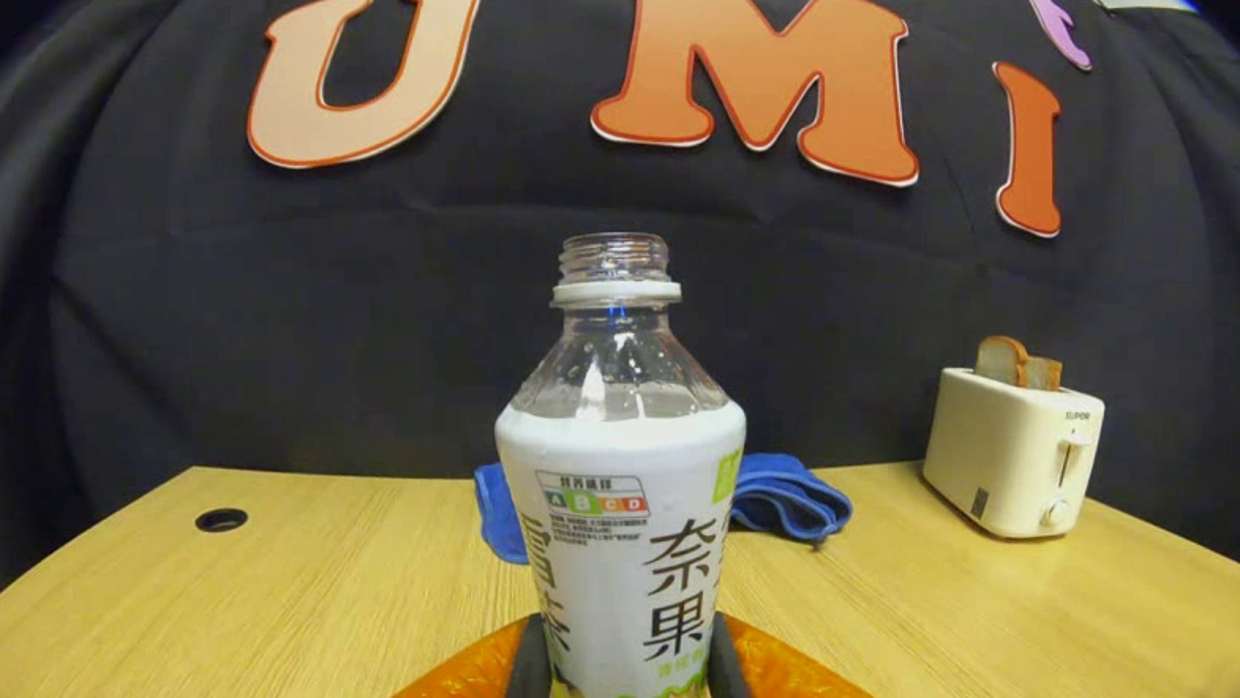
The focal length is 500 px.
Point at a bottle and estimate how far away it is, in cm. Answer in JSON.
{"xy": [618, 427], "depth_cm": 8.8}
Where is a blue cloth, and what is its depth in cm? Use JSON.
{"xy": [793, 506], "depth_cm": 39.0}
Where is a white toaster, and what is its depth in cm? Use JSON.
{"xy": [1011, 447], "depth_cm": 36.2}
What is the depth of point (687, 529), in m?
0.094
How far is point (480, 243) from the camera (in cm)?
41.6
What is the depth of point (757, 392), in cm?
50.3
